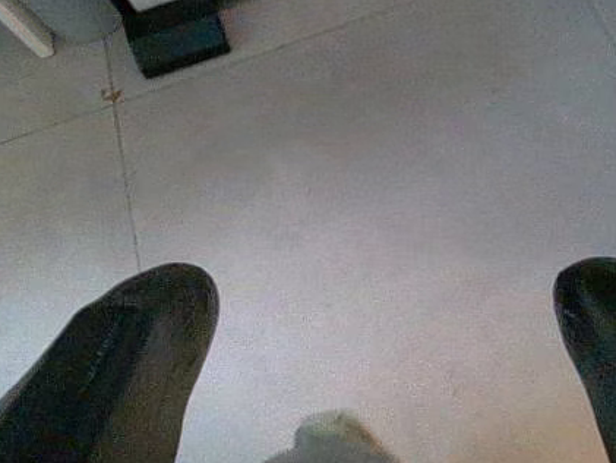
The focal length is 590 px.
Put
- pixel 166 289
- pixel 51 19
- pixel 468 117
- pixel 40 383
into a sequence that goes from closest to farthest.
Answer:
1. pixel 40 383
2. pixel 166 289
3. pixel 468 117
4. pixel 51 19

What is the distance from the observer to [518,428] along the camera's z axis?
1.711ft

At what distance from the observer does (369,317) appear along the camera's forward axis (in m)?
0.58

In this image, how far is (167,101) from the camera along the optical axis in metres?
0.72

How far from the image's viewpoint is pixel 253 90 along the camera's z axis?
0.70 metres

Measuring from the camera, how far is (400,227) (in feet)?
1.98

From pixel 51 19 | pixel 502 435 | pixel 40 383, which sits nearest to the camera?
pixel 40 383

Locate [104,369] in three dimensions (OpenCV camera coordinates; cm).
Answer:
(-2.2, 1.5, 6.8)

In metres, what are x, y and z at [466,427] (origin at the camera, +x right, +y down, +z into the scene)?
(0.144, 0.177, 0.532)

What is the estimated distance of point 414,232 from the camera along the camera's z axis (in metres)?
0.60

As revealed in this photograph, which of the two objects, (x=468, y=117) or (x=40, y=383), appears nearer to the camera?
(x=40, y=383)

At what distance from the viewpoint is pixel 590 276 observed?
90mm

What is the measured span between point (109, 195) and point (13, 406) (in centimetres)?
66.7

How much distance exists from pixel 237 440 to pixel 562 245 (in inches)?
14.34

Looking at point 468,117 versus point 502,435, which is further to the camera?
point 468,117

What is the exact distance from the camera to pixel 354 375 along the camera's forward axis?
56.8cm

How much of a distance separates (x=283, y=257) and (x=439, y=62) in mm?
277

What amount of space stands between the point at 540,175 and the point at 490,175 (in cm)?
4.9

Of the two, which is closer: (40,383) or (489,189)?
(40,383)

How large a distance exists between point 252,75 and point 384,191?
21.8 cm

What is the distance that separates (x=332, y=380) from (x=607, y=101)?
400mm

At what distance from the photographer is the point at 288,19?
0.72m

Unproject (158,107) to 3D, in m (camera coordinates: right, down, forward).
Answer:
(-0.176, -0.147, 0.722)
